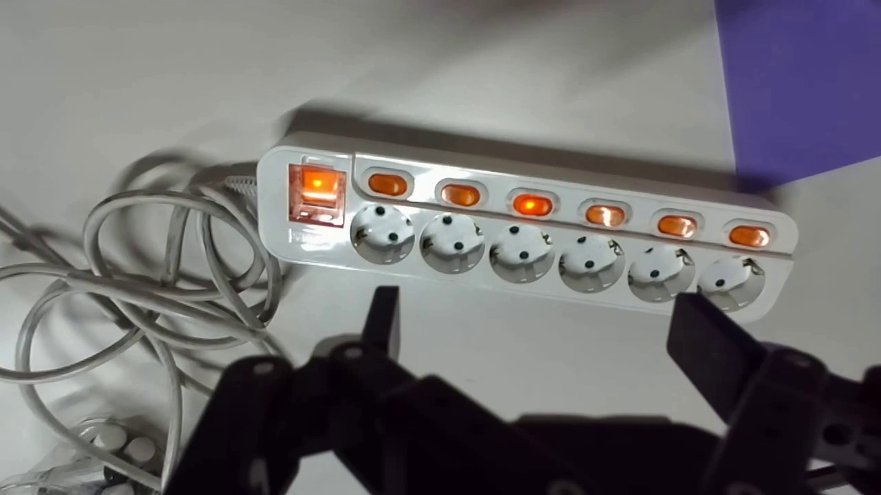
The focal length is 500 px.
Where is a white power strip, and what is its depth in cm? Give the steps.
Position in the image: (555, 232)
Opposite edges: (258, 190), (792, 266)
Size in the image = √((792 - 258)² + (266 - 190)²) = 539 px
Real size ≈ 31.3 cm
Depth = focal length × real size / size in the image = 500 × 31.3 / 539 = 29.0 cm
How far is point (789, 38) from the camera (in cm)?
28.0
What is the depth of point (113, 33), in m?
0.29
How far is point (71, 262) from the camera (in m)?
0.36
